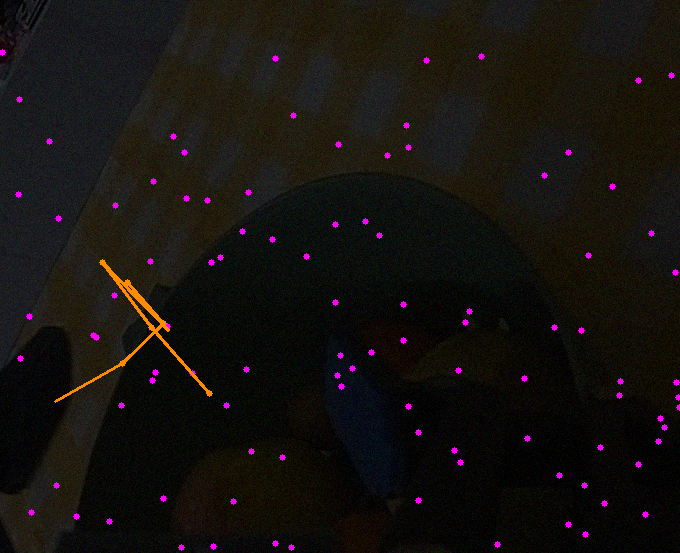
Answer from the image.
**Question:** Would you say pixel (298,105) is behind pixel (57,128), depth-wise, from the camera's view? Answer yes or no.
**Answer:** no

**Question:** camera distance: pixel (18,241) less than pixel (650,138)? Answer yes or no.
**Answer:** no

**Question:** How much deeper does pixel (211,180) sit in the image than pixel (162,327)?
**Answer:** Relative to the camera, pixel (211,180) is deeper than pixel (162,327) by 181 millimeters.

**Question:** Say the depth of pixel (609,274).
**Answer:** The distance between the lens and pixel (609,274) is 231 millimeters.

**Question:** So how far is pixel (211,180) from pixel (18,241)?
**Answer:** Straight-line distance, pixel (211,180) to pixel (18,241): 1410 millimeters.

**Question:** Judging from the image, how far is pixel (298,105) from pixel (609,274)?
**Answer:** The Euclidean distance from pixel (298,105) to pixel (609,274) measures 219 millimeters.

